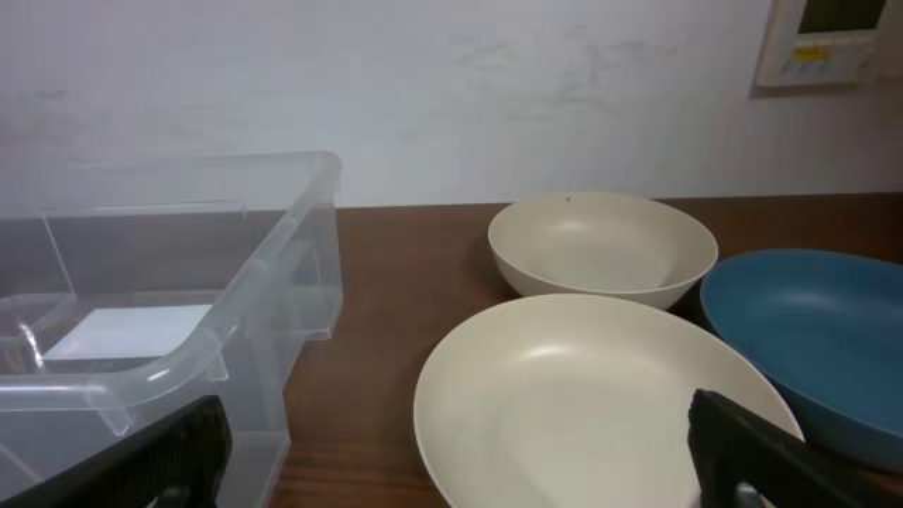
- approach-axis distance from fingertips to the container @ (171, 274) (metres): 0.324
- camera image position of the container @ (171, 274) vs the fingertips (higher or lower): higher
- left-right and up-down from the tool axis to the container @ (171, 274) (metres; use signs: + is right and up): (-0.274, -0.134)
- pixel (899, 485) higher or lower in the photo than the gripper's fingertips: lower
